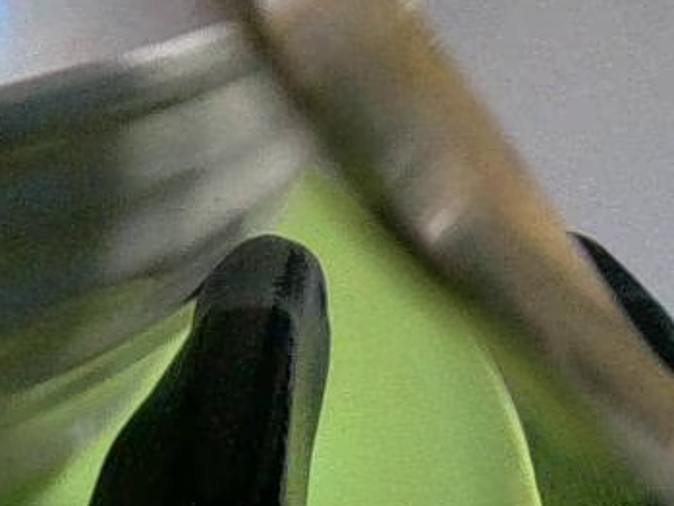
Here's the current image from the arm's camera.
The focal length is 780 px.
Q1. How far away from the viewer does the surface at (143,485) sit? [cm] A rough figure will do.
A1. 6

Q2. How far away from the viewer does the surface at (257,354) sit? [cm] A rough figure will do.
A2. 7

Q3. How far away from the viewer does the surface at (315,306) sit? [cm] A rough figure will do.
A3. 9

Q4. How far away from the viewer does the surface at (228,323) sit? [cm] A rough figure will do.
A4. 8

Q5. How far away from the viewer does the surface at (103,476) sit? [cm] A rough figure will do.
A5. 7

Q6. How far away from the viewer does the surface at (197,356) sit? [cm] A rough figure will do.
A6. 7

